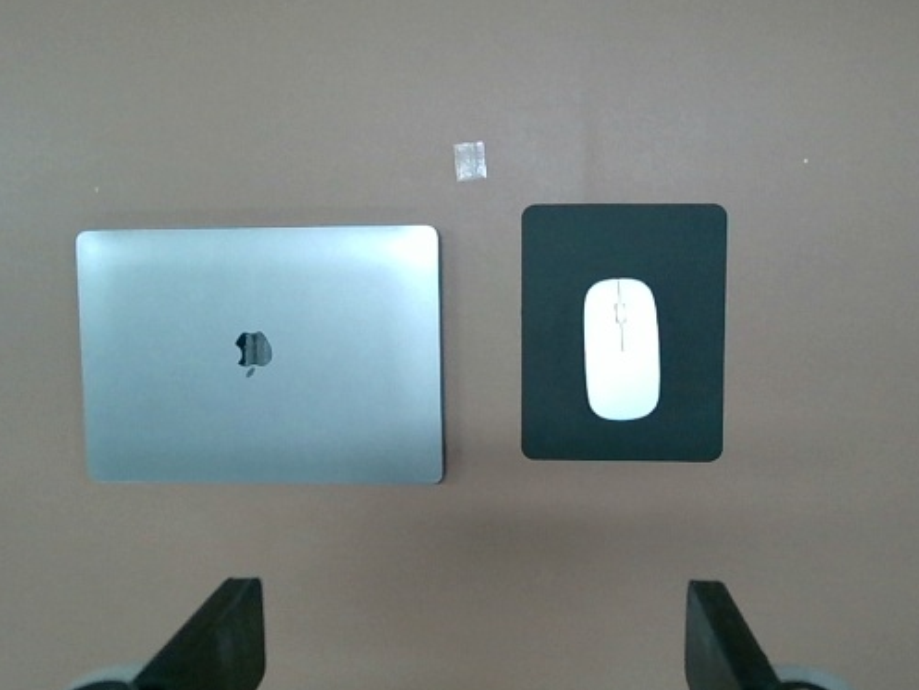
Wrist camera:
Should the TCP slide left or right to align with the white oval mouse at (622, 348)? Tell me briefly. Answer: Right, judging by the image.
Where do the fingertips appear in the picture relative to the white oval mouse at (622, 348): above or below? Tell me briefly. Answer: In the picture, the fingertips are below the white oval mouse at (622, 348).
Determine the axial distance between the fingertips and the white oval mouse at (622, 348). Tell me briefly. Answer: Roughly 0.41 m.
